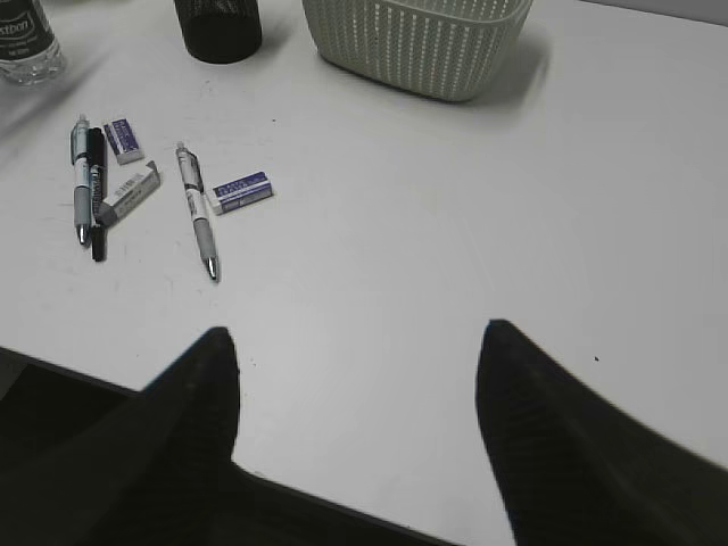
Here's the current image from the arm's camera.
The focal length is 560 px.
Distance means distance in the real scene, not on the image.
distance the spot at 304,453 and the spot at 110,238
Roughly 21.8 centimetres.
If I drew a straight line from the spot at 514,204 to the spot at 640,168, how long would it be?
Somewhere around 11.6 centimetres.
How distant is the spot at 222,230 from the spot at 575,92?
Somewhere around 34.4 centimetres.
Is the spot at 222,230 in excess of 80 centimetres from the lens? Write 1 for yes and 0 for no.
0
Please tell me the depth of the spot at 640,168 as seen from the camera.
It's roughly 46.1 centimetres from the lens.
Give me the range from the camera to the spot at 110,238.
41.4 centimetres or so.
